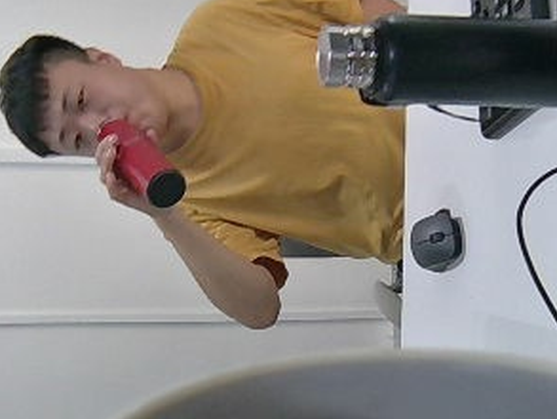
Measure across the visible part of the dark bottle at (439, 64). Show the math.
Physical size: about 6.5 cm
Endpoints: (439, 103), (441, 17)
Size in pixels = sqrt((441 - 439)^2 + (103 - 17)^2) = 86 px
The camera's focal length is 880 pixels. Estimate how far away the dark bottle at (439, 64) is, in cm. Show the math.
Distance from the camera = focal length * physical size / size in pixels = 880 * 6.5 / 86 = 66.5 cm
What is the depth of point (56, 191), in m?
2.277
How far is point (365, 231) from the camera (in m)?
1.520
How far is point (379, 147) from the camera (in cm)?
145.4
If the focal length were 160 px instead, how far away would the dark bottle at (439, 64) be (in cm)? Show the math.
Distance from the camera = focal length * physical size / size in pixels = 160 * 6.5 / 86 = 12.1 cm
